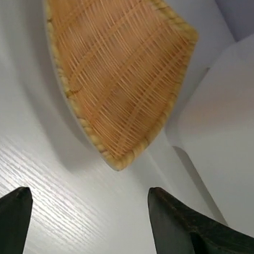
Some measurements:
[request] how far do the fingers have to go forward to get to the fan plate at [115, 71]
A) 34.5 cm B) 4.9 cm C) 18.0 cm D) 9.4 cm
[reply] C) 18.0 cm
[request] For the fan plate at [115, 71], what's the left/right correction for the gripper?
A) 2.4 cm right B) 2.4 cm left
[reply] A) 2.4 cm right
